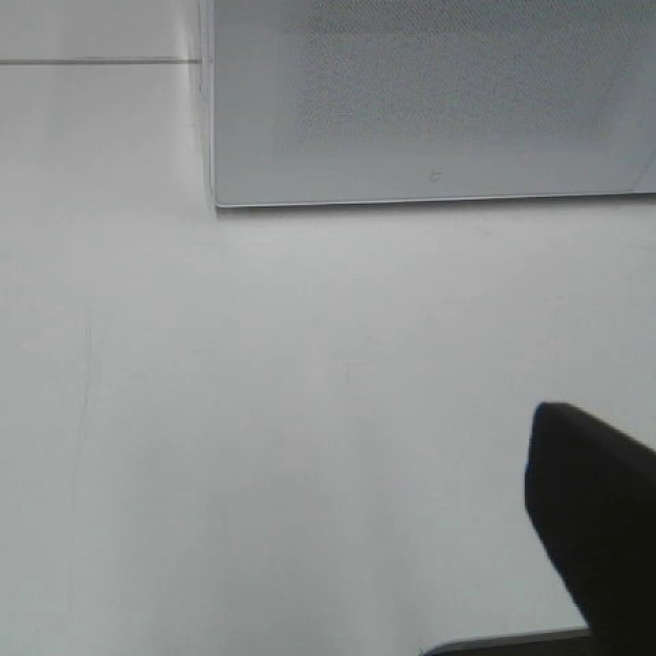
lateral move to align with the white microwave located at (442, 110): 14 cm to the right.
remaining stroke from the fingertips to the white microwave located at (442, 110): 41 cm.
